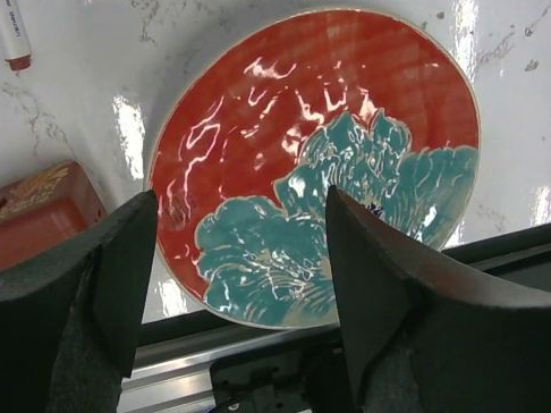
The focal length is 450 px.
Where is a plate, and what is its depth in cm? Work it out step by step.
Position in the image: (342, 98)
Edges: (166, 266), (455, 64)
Apparent size = sqrt((455 - 166)^2 + (266 - 64)^2) = 353 px
True size: about 21.1 cm
Distance = focal length * true size / apparent size = 450 * 21.1 / 353 = 26.9 cm
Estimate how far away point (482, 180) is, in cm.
33.5
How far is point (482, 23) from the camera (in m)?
0.288
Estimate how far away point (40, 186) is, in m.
0.235
